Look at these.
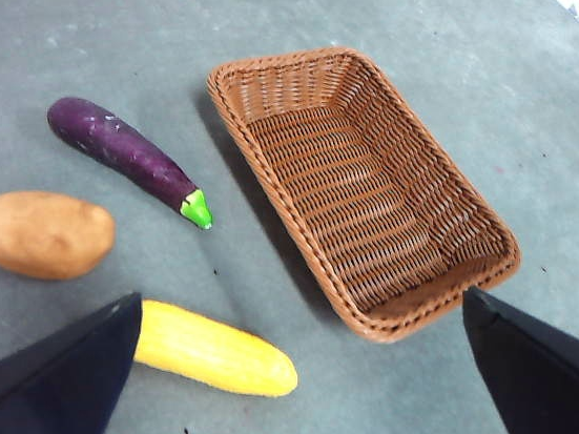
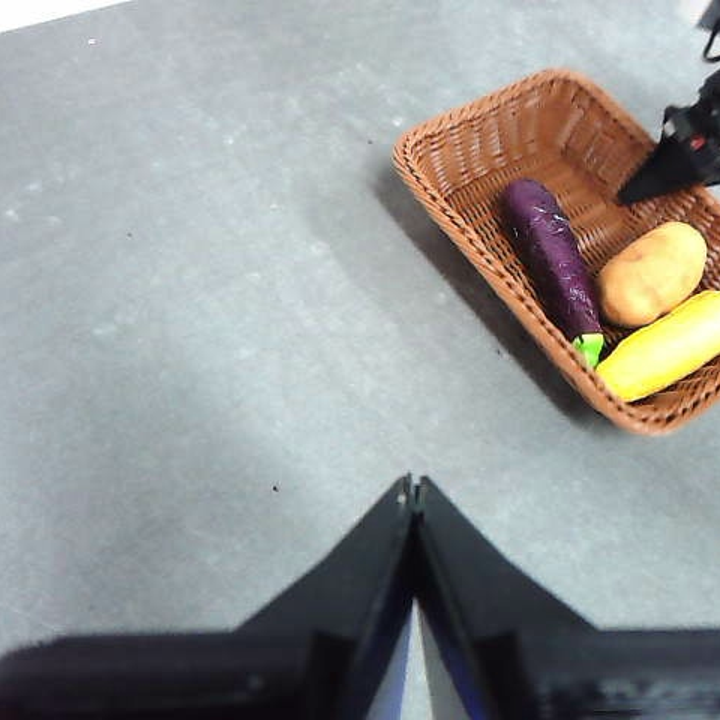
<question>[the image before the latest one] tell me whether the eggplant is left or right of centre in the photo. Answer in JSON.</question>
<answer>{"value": "left"}</answer>
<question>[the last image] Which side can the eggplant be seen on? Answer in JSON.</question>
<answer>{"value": "right"}</answer>
